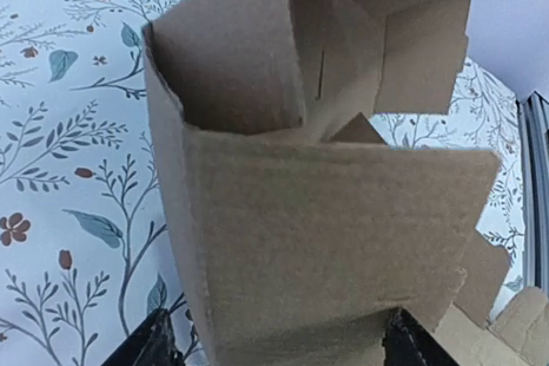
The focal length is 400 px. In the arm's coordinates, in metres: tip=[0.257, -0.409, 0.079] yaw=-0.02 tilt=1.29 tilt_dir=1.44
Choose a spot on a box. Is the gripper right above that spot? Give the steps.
Box: at (310, 228)
Spot straight below the gripper: (273, 338)
Gap right in the picture ≈ -0.007 m, ignoring height (the point only appears right of the landing spot because of the viewpoint)
Gap up in the picture ≈ 0.011 m
Picture right, in the arm's axes = (cos(yaw), sin(yaw)) = (cos(-0.02), sin(-0.02)) = (1.000, -0.020)
Picture up, in the arm's axes = (-sin(yaw), cos(yaw)) = (0.020, 1.000)
Move = gap right × picture right + gap up × picture up = -0.007 × (1.000, -0.020) + 0.011 × (0.020, 1.000) = (-0.007, 0.011) m
Goal = tip + move = (0.257, -0.409) + (-0.007, 0.011) = (0.250, -0.398) m
Distance to move = √((-0.007)² + 0.011²) = 0.013 m
Lined up (within 0.02 m)? 0.013 < 0.02, so yes
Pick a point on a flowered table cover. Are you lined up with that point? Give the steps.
Flowered table cover: at (40, 260)
Spot straight below the gripper: (273, 338)
Gap right in the picture ≈ -0.083 m
Gap up in the picture ≈ 0.036 m
Picture right, in the arm's axes = (cos(yaw), sin(yaw)) = (cos(-0.02), sin(-0.02)) = (1.000, -0.020)
Picture up, in the arm's axes = (-sin(yaw), cos(yaw)) = (0.020, 1.000)
Move = gap right × picture right + gap up × picture up = -0.083 × (1.000, -0.020) + 0.036 × (0.020, 1.000) = (-0.082, 0.038) m
Goal = tip + move = (0.257, -0.409) + (-0.082, 0.038) = (0.175, -0.371) m
Distance to move = √((-0.082)² + 0.038²) = 0.090 m
Lined up (within 0.02 m)? 0.090 ≥ 0.02, so no
